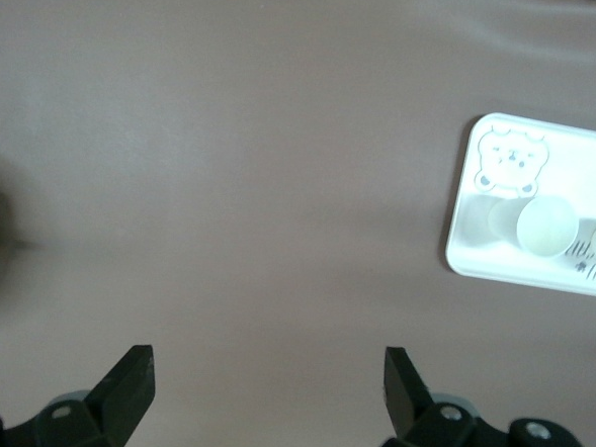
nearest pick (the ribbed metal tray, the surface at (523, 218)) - can't see any ribbed metal tray
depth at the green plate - no green plate in this image
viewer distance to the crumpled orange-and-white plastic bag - not found
